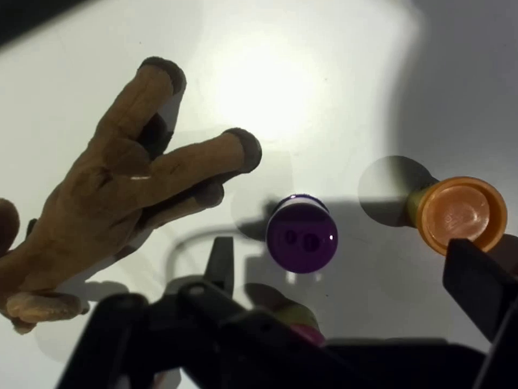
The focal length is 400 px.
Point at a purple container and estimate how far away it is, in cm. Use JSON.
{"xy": [302, 237], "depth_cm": 24.3}
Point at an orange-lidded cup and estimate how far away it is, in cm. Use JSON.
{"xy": [459, 216], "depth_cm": 22.4}
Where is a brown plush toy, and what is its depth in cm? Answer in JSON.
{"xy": [96, 200], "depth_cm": 23.2}
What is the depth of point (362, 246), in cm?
30.1
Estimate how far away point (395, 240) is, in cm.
29.8
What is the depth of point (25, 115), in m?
0.311
